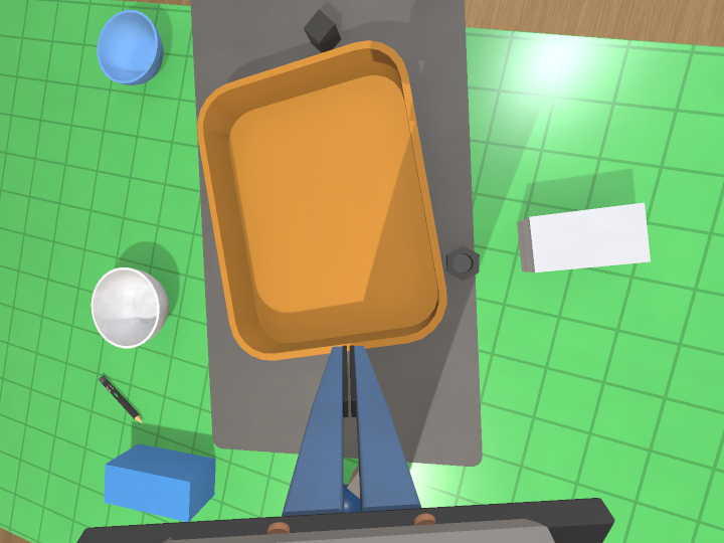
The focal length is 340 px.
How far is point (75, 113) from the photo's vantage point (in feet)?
1.52

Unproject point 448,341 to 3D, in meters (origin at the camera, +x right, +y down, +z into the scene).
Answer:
(0.096, 0.077, 0.370)

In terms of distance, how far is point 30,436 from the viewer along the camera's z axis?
493mm

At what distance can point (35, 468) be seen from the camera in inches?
19.38

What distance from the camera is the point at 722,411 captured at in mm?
321

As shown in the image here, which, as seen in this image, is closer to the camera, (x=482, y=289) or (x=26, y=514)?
(x=482, y=289)

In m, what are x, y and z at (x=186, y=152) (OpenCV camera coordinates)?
(-0.225, -0.153, 0.431)

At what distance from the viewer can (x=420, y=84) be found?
0.37m

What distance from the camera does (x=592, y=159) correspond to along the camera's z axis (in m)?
0.34

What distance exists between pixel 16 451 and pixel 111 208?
0.40m

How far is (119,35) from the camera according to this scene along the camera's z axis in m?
0.43

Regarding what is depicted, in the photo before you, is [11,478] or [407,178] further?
[11,478]

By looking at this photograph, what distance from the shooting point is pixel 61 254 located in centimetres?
47.4

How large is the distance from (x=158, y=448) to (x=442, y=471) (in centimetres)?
36.8

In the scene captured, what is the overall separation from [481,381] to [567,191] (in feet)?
0.72

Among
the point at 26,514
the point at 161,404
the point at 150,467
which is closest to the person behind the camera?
the point at 150,467

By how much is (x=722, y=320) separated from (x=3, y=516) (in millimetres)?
960
